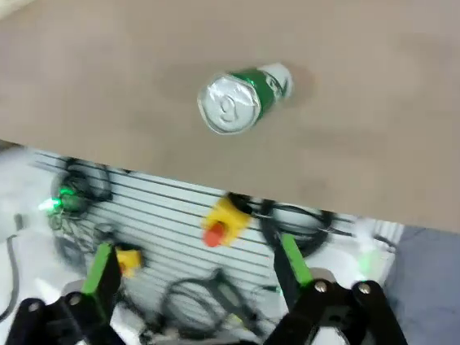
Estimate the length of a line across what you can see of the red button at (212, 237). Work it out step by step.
True size ≈ 4.8 cm
Edge pixels: (206, 244), (224, 225)
Apparent size = √((224 − 206)² + (244 − 225)²) = 26 px
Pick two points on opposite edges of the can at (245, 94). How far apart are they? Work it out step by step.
True size ≈ 4.4 cm
Edge pixels: (227, 72), (262, 116)
Apparent size = √((262 − 227)² + (116 − 72)²) = 56 px
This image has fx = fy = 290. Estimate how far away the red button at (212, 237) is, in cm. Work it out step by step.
Distance = focal length × true size / apparent size = 290 × 4.8 / 26 = 53.5 cm
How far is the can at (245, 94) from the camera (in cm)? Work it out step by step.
Distance = focal length × true size / apparent size = 290 × 4.4 / 56 = 22.8 cm
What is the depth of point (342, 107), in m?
0.309
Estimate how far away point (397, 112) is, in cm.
28.0
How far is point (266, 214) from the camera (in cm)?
53.1
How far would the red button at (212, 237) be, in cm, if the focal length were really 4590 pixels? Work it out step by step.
Distance = focal length × true size / apparent size = 4590 × 4.8 / 26 = 847.4 cm
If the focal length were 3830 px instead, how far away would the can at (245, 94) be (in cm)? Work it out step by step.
Distance = focal length × true size / apparent size = 3830 × 4.4 / 56 = 300.9 cm
